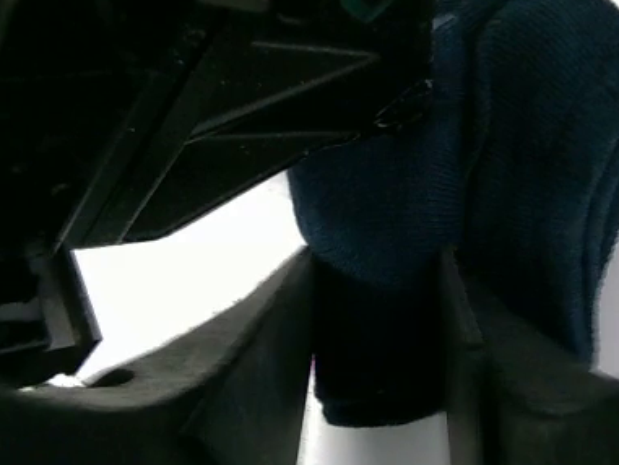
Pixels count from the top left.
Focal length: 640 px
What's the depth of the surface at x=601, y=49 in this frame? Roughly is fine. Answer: 0.12 m.
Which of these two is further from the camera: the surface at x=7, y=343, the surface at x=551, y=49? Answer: The surface at x=551, y=49.
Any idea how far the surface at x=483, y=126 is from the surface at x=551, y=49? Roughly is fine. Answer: 0.02 m.
